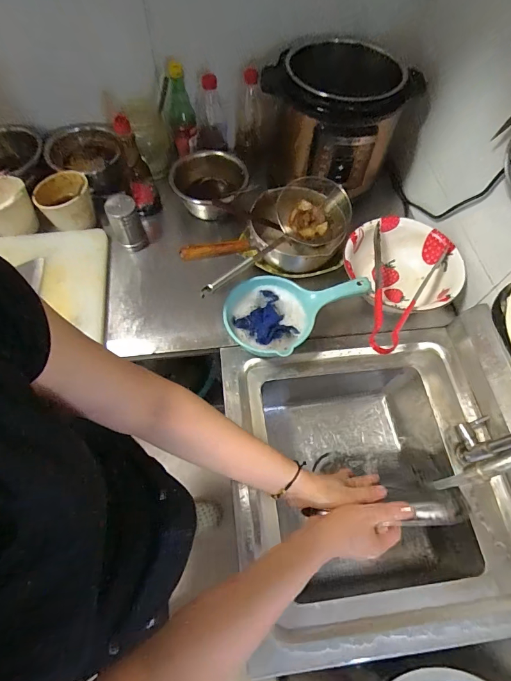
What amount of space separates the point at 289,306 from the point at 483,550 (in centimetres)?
49.3

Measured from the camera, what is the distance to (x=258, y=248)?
28.11 inches

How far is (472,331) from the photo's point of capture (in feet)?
2.19

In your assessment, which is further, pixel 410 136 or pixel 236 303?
pixel 410 136

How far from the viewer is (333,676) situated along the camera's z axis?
2.507 ft

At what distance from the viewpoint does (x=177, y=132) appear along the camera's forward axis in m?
0.81

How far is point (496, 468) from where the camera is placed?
0.40 metres

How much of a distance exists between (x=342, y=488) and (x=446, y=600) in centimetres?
27.0

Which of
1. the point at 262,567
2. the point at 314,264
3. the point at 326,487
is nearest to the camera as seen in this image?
the point at 262,567

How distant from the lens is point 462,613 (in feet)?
1.72

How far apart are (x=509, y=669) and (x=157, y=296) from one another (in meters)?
0.95

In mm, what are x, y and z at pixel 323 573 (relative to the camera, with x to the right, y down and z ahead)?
(126, 433, 684)

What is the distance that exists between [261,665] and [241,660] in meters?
0.22

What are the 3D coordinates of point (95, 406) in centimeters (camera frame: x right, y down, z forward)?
(-14.8, 6.1, 34.0)

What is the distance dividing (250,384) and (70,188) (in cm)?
55.0

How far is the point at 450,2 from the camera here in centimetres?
74.7

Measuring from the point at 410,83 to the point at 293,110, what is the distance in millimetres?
213

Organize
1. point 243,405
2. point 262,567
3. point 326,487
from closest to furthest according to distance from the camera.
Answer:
point 262,567 < point 326,487 < point 243,405

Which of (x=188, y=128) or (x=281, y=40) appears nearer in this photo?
(x=281, y=40)

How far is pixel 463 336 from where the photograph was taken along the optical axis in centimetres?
68.2

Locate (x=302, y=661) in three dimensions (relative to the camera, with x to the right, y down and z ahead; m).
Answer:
(0.064, 0.436, 0.499)

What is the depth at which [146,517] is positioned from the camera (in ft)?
1.65

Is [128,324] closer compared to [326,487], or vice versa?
[326,487]
